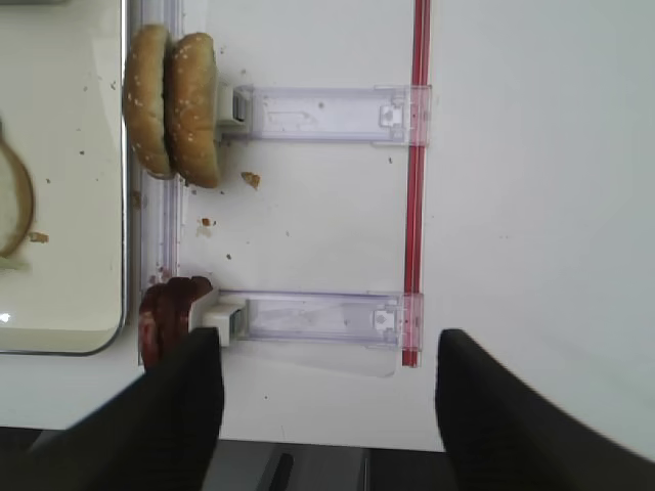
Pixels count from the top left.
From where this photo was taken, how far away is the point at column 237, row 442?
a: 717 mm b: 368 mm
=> b
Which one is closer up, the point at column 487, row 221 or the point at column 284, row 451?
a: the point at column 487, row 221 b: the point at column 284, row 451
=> a
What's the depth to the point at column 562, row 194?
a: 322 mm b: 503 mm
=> a
